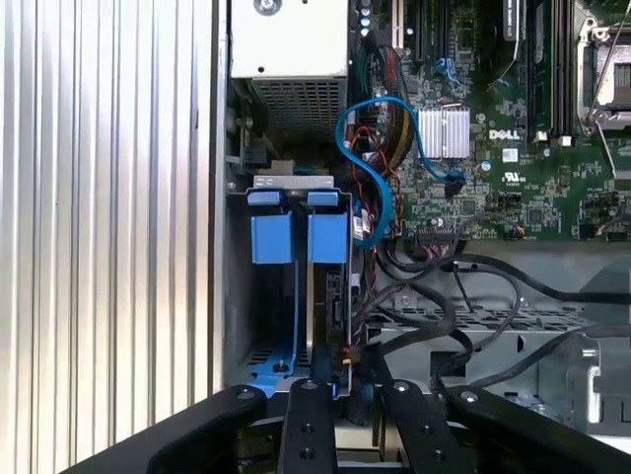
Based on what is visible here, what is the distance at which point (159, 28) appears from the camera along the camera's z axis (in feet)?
1.235

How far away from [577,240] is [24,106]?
1.759ft

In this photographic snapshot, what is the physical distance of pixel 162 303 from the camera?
1.216ft

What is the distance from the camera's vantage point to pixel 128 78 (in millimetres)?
376

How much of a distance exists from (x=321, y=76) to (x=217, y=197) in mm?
83

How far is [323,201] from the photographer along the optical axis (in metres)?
0.209

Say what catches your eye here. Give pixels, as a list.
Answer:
- blue cable (384,197)

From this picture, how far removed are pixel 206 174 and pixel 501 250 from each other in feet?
0.924

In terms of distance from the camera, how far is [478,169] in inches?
13.41

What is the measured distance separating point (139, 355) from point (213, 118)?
0.266 meters

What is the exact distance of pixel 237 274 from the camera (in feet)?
0.804

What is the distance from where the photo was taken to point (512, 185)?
34.0 cm

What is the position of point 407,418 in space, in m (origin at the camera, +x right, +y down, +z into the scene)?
(0.022, 0.042, 0.092)

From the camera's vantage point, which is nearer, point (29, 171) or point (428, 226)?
point (428, 226)

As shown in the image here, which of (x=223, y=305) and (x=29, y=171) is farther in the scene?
(x=29, y=171)

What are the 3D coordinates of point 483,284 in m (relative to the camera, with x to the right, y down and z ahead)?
(0.152, 0.038, 0.351)

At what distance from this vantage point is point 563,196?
0.340m

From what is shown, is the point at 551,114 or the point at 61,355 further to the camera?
the point at 61,355
